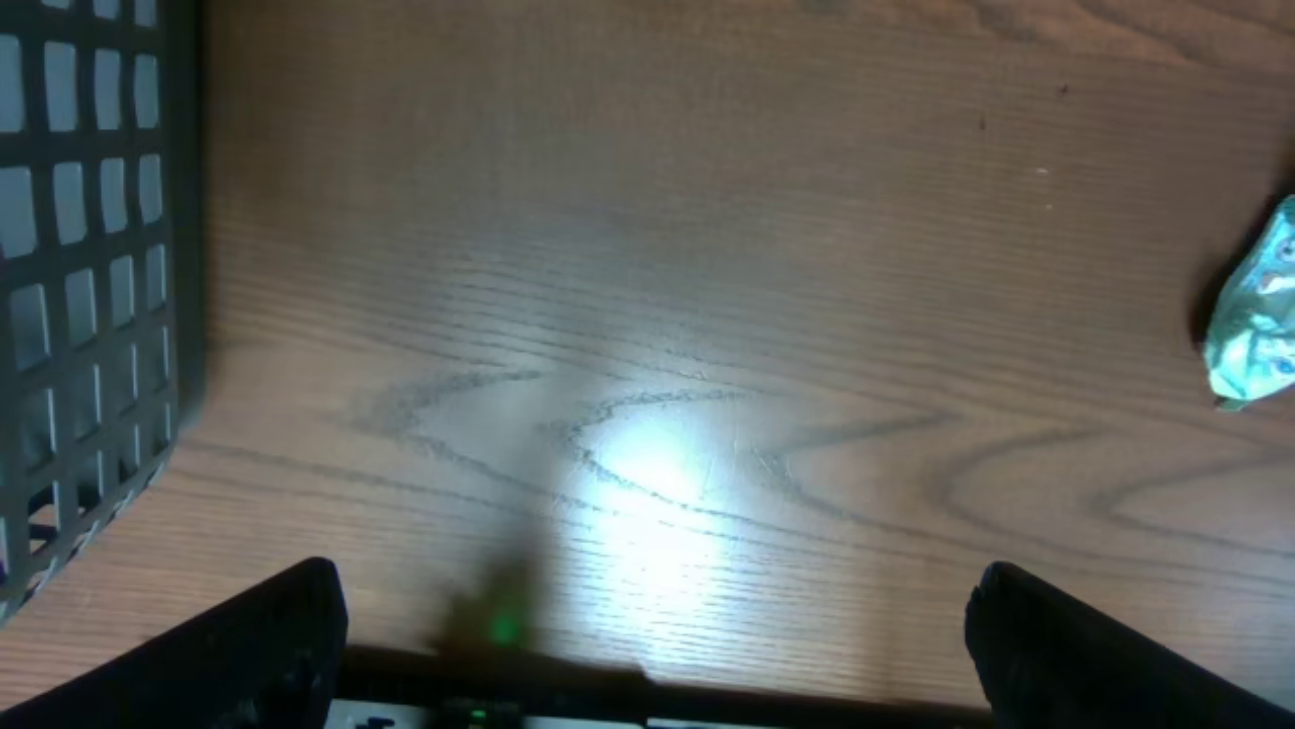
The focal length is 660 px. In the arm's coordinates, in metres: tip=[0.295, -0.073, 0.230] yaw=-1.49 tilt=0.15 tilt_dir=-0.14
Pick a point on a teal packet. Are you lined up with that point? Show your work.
Teal packet: pixel (1251, 322)
Where the gripper would land: (635, 285)
Gap right in the image ≈ 0.283 m
Gap up in the image ≈ -0.007 m
Image right, in the arm's axes = (cos(yaw), sin(yaw)) = (cos(-1.49), sin(-1.49)) = (0.081, -0.997)
Image up, in the arm's axes = (-sin(yaw), cos(yaw)) = (0.997, 0.081)
Move = gap right × image right + gap up × image up = 0.283 × (0.081, -0.997) + (-0.007) × (0.997, 0.081) = (0.016, -0.283) m
New position = tip + move = (0.295, -0.073) + (0.016, -0.283) = (0.311, -0.356) m
Length of the move = √(0.016² + (-0.283)²) = 0.283 m
Lined up (within 0.02 m)? 0.283 ≥ 0.02, so no
